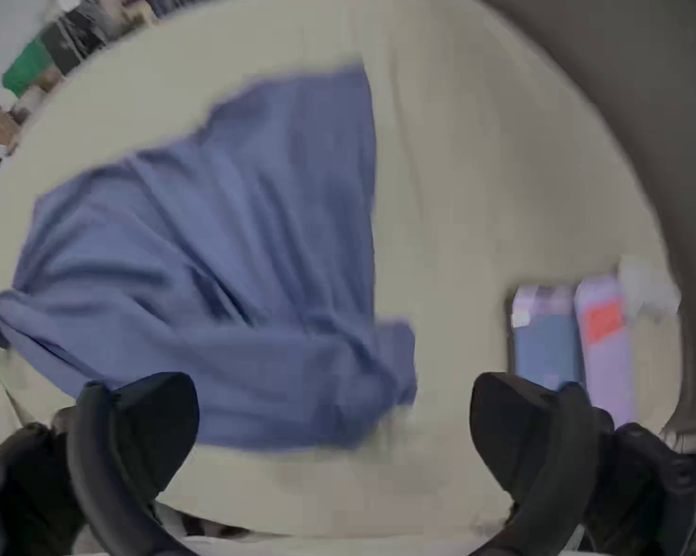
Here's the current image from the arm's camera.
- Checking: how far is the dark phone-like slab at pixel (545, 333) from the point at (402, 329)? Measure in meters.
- 0.137m
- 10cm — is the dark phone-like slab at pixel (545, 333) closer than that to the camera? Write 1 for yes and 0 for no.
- 0
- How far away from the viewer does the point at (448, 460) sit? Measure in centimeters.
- 18.2cm
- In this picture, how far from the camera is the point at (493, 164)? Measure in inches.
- 10.2in
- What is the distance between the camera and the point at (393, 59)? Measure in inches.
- 12.9in
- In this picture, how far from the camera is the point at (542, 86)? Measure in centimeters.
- 31.7cm
